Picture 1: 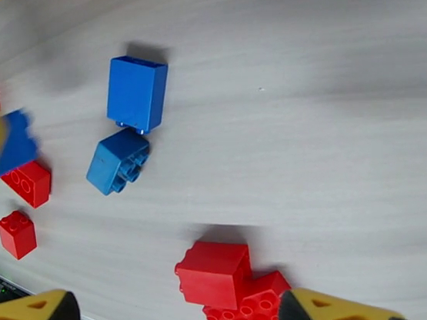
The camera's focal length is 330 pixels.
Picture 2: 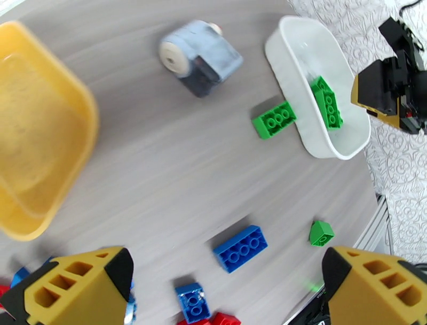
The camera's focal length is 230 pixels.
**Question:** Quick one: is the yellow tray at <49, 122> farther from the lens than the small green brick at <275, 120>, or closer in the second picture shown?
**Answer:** closer

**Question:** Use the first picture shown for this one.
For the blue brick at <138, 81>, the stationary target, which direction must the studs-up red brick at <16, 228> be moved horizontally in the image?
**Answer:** right

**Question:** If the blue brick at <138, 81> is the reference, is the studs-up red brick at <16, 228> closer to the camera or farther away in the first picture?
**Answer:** farther

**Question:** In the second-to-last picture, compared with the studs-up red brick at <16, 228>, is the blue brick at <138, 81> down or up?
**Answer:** up

